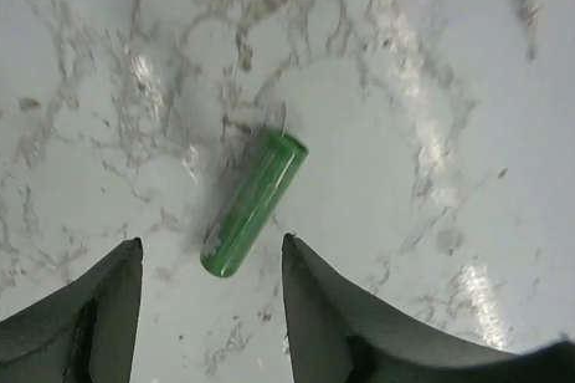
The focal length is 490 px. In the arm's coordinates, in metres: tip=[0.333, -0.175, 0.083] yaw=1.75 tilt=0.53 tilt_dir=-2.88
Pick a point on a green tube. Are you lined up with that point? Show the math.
Green tube: at (280, 154)
Going straight down, the gripper lands at: (220, 175)
Error right in the image ≈ 0.025 m
Error up in the image ≈ 0.014 m
Image right, in the arm's axes = (cos(yaw), sin(yaw)) = (cos(1.75), sin(1.75)) = (-0.178, 0.984)
Image up, in the arm's axes = (-sin(yaw), cos(yaw)) = (-0.984, -0.178)
Move = error right × image right + error up × image up = 0.025 × (-0.178, 0.984) + 0.014 × (-0.984, -0.178) = (-0.018, 0.022) m
Goal = tip + move = (0.333, -0.175) + (-0.018, 0.022) = (0.315, -0.153) m
Length of the move = √((-0.018)² + 0.022²) = 0.028 m
Lined up (within 0.02 m)? 0.028 ≥ 0.02, so no
